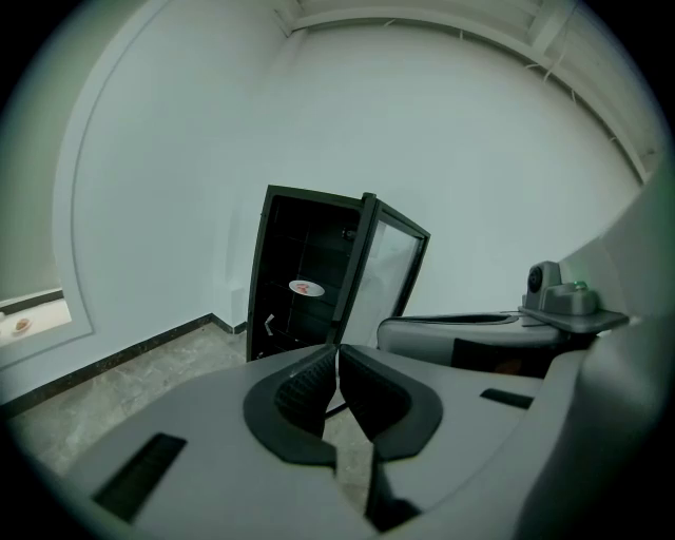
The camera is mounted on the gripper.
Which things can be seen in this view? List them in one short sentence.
There is an open black cabinet, a white plate-like object, a gripper, pale walls and a grey floor.
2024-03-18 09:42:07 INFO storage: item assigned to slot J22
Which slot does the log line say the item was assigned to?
Slot J22
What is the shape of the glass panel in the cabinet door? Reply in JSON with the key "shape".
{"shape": "rectangle"}
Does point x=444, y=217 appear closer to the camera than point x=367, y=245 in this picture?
Nope
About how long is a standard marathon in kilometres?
About 42 kilometres
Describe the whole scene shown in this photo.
A wide fisheye view shows a room with pale walls and a grey floor with a dark skirting. A black cabinet with a glass door stands open near the wall. Grey gripper parts with black ridged jaws fill the foreground.
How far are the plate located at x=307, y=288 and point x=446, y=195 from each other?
29.1 inches
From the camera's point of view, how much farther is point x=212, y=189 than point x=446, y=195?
8.7 inches
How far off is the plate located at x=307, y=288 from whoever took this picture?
26.8 inches
